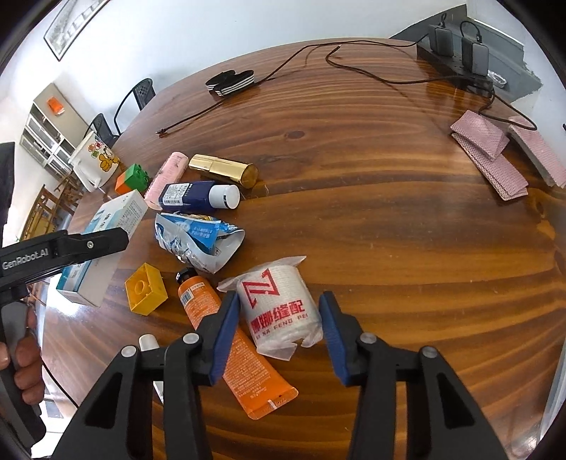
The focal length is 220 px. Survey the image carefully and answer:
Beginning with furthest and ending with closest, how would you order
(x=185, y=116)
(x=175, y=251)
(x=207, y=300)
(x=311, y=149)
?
1. (x=185, y=116)
2. (x=311, y=149)
3. (x=175, y=251)
4. (x=207, y=300)

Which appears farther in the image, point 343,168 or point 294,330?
point 343,168

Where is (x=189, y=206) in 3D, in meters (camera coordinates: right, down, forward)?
(-0.081, -0.033, 0.185)

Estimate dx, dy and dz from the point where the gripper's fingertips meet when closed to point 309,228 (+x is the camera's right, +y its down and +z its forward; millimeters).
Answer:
(21, -46, 30)

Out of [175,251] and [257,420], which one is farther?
[175,251]

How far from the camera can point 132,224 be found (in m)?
0.156

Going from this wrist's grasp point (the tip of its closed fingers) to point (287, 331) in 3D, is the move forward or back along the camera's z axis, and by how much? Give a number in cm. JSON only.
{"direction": "back", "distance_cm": 3.0}

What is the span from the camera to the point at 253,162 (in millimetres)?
210

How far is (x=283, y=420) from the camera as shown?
0.104m

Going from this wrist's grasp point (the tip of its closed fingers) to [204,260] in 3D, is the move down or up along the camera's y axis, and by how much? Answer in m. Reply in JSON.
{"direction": "up", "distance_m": 0.025}

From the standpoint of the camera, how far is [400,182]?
155 millimetres

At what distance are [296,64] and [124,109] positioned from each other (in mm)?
2392

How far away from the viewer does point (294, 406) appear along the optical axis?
0.352ft

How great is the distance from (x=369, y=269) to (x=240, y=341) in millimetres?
94

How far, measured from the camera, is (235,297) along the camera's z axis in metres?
0.109

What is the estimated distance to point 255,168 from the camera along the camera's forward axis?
185 mm

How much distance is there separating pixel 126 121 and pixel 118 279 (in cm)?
259.5

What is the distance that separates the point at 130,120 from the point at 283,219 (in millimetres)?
2646

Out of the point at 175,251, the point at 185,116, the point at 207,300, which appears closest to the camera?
the point at 207,300

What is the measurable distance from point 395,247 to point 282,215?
0.089 m

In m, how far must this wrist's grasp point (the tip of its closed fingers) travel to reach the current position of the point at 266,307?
0.025

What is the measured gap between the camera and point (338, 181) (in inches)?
6.75

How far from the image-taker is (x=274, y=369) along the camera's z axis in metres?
0.114

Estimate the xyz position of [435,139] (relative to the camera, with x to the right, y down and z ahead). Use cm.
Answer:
(16.2, -10.7, 16.4)

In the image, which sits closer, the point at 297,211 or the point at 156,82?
the point at 297,211

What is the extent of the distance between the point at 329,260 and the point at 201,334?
0.096 m

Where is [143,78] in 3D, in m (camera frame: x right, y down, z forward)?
(-1.326, -1.604, 1.360)
